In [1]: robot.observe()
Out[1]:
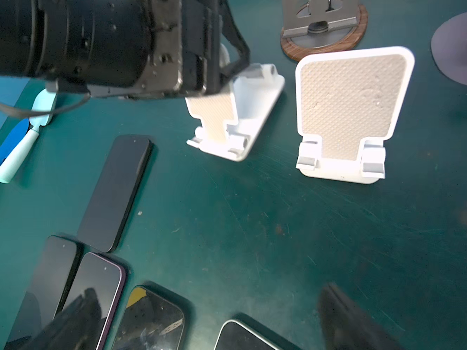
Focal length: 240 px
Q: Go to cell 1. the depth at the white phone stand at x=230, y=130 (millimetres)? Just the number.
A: 248
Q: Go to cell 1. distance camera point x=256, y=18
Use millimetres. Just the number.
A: 340
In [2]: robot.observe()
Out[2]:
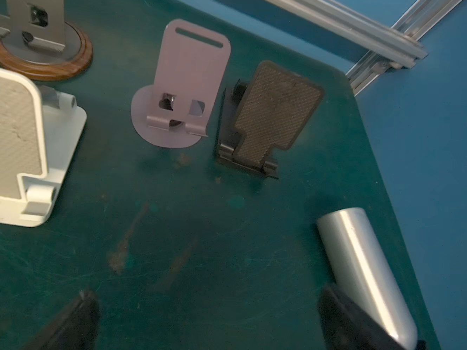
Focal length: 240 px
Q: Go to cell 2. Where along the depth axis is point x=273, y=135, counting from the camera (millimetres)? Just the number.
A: 242
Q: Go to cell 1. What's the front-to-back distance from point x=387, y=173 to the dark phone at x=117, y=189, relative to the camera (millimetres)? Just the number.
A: 83
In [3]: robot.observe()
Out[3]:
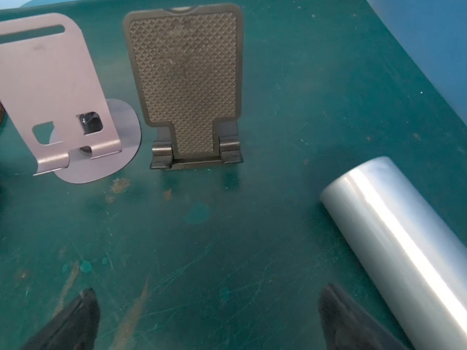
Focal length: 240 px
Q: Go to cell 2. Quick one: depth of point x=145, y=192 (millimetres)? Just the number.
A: 210
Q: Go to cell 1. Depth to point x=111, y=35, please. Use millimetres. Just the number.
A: 105
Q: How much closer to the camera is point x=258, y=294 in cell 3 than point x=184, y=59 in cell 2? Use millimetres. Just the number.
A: 29
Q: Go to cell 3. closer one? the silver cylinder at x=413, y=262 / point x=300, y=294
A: silver cylinder at x=413, y=262
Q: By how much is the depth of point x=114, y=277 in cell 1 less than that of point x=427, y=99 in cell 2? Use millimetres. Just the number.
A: 152
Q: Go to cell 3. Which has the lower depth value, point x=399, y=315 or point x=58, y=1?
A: point x=399, y=315
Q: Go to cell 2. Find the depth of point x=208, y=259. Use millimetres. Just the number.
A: 209
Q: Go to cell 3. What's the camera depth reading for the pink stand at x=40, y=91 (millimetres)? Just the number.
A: 129
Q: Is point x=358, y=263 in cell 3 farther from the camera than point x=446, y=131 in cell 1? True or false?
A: false
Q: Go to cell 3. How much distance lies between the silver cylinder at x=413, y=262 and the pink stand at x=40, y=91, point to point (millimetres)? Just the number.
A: 229
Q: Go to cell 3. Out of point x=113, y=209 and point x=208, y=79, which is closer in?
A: point x=208, y=79
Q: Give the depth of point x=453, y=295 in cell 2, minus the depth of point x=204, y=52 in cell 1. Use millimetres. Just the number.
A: 177
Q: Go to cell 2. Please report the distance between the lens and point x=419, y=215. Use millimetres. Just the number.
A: 364
